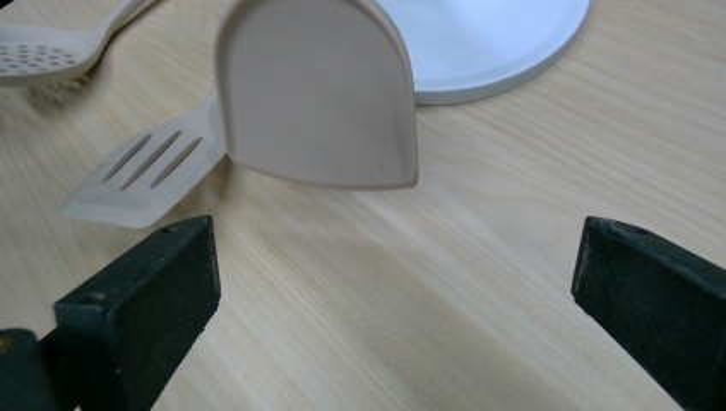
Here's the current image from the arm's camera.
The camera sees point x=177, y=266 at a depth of 2.9 in.
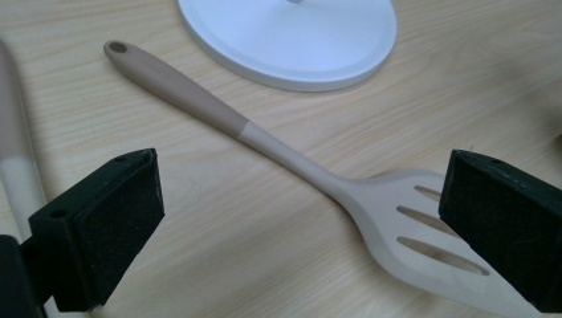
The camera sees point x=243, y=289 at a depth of 6.4 in.
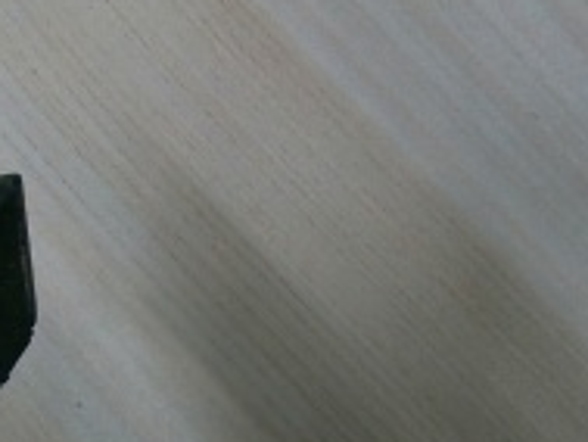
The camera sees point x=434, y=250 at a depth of 5.0 in.
